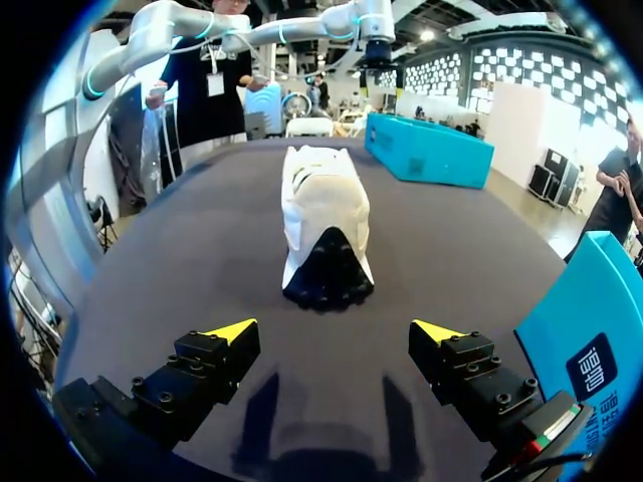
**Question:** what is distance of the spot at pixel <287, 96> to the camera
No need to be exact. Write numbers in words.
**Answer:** Two thousand six hundred thirty millimetres.

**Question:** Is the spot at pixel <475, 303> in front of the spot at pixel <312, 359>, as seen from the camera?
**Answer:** No.

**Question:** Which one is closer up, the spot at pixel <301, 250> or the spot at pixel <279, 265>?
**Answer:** The spot at pixel <301, 250>.

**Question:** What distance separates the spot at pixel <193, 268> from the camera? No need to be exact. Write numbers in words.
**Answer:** Two hundred twenty-seven millimetres.

